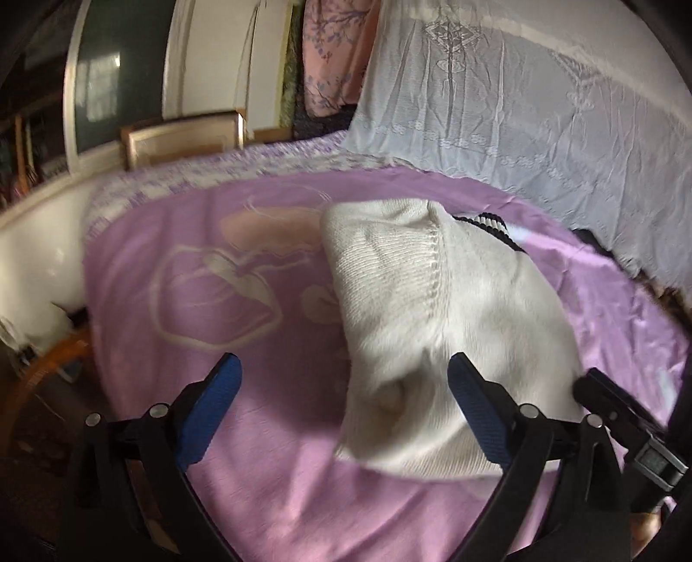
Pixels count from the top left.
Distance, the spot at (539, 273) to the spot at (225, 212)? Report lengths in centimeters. Looks like 40.6 cm.
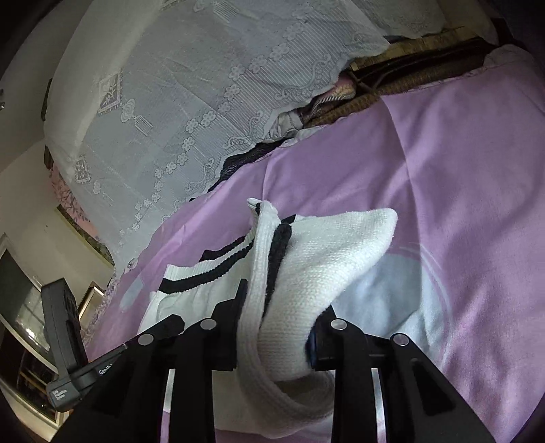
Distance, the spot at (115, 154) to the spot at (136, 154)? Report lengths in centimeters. Looks like 12.0 cm.
